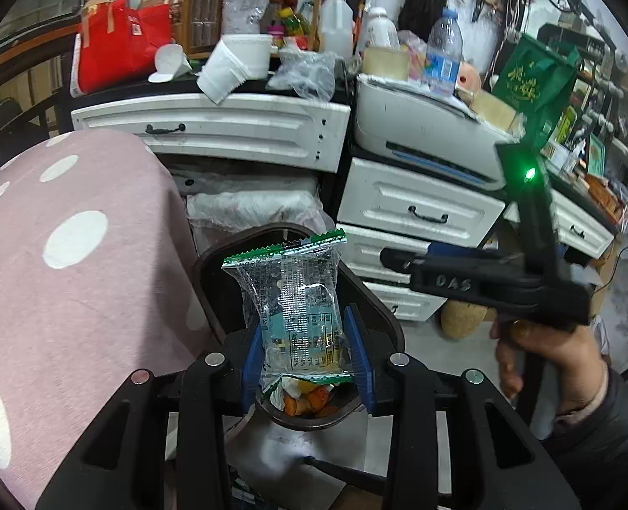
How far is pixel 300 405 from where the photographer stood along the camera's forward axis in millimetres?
445

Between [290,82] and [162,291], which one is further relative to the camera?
[290,82]

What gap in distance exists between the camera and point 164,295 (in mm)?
143

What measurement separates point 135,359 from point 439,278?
0.18 meters

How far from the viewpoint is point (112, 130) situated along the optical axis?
283 millimetres

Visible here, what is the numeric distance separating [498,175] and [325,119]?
398 mm

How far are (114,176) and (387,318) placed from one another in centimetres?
37.9

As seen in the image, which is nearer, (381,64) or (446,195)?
(381,64)

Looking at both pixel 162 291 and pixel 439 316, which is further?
pixel 439 316

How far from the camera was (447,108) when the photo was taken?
359mm

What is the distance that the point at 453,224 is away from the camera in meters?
0.60

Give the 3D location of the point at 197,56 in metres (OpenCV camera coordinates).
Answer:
(-0.304, -0.520, 0.468)

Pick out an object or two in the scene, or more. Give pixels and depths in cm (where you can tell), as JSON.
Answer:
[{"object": "dark trash bin", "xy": [372, 296], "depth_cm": 35.6}, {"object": "clear snack wrapper", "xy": [295, 296]}]

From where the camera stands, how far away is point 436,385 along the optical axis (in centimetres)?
6.9

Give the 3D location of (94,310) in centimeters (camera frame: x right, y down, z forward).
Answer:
(-13.2, 3.5, 11.0)

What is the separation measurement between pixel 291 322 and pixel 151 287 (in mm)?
90

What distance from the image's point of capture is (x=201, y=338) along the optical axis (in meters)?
0.25

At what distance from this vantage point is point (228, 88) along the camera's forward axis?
1.283ft
